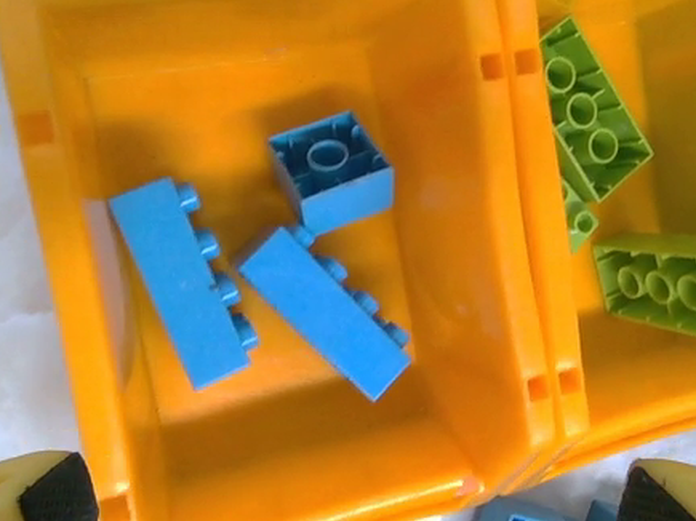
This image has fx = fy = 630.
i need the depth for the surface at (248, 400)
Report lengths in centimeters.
~22.9 cm.
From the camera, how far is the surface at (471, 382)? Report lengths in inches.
~8.0 in.
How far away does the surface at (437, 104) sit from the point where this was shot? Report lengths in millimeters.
~186 mm.
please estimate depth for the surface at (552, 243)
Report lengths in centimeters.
~17.1 cm.
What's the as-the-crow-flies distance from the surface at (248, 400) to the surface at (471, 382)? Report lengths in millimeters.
~81 mm.
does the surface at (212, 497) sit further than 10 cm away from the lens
Yes.
